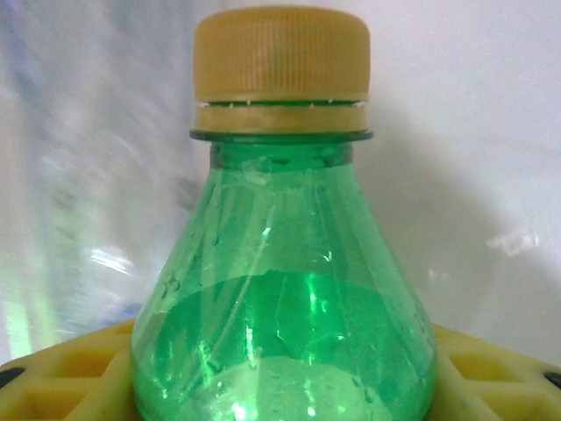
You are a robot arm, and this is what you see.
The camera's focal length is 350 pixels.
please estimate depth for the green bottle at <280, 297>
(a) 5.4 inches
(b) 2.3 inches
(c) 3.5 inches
b

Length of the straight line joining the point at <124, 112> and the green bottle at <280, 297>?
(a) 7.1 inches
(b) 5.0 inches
b

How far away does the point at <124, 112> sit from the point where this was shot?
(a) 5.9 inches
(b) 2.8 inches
a

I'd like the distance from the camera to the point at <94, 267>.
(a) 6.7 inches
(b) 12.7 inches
a

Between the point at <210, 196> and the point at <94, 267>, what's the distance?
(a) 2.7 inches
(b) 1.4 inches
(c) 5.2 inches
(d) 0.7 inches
c

